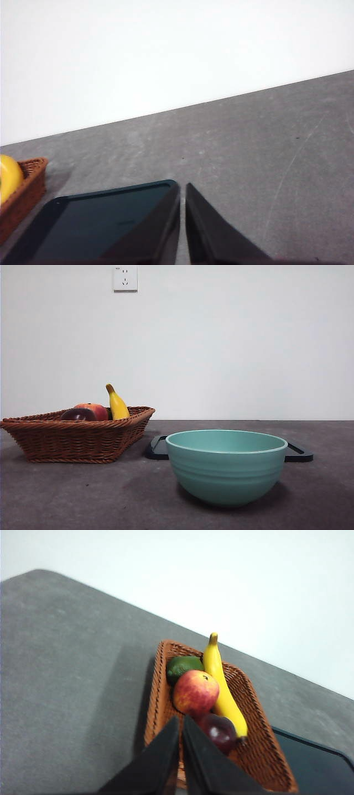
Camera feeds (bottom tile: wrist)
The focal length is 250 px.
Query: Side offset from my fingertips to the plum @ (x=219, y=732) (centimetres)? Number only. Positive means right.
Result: +4.6
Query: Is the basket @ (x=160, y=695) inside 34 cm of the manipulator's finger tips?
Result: Yes.
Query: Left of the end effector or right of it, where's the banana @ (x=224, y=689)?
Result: right
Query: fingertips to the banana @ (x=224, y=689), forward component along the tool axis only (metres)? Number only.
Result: 0.282
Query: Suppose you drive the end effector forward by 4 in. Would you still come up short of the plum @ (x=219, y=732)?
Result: Yes.
